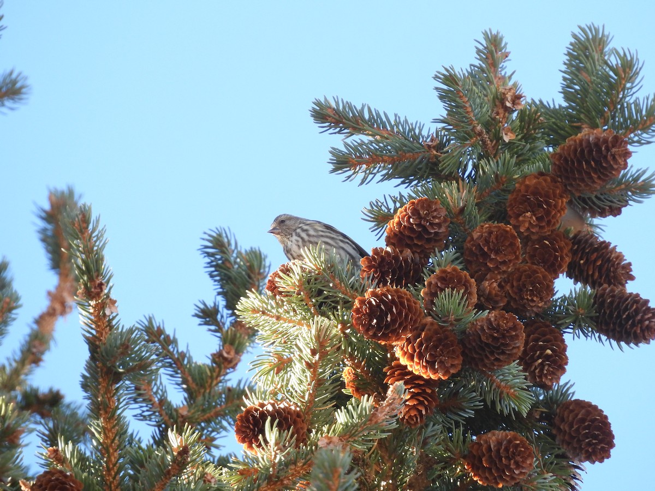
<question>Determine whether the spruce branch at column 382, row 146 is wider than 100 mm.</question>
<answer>No.</answer>
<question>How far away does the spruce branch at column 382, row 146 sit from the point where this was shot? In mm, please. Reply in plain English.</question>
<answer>The range from the camera to the spruce branch at column 382, row 146 is 879 mm.</answer>
